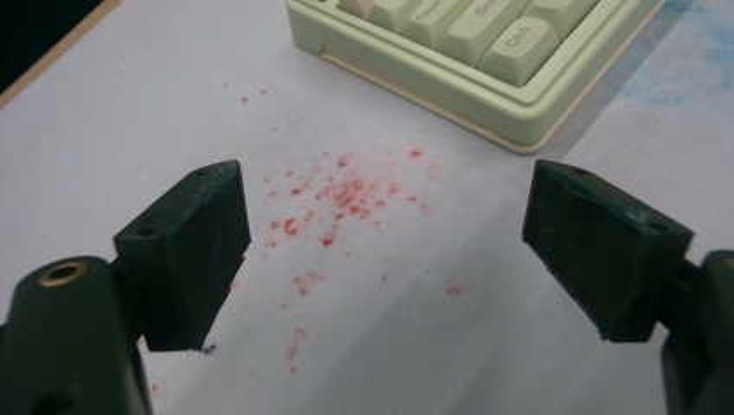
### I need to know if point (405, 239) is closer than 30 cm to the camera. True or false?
True

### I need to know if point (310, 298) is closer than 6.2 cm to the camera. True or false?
False

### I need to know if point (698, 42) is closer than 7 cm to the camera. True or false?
False

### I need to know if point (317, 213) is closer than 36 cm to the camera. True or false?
True

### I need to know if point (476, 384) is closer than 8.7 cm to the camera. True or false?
False

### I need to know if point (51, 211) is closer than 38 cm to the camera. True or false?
True

